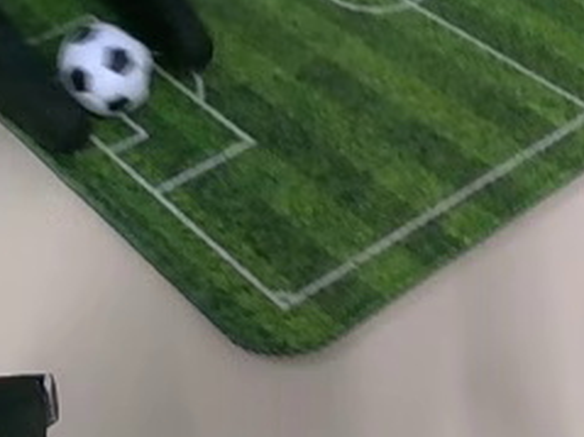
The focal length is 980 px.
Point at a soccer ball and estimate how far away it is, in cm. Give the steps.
Position in the image: (106, 64)
Edges: (74, 36), (141, 103)
Apparent span = √((141 − 74)² + (103 − 36)²) = 95 px
Physical span ≈ 2.4 cm
Distance = focal length × physical span ÷ apparent span = 980 × 2.4 ÷ 95 = 24.8 cm
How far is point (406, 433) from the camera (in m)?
0.196
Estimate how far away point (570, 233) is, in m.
0.233
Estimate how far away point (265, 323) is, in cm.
21.5
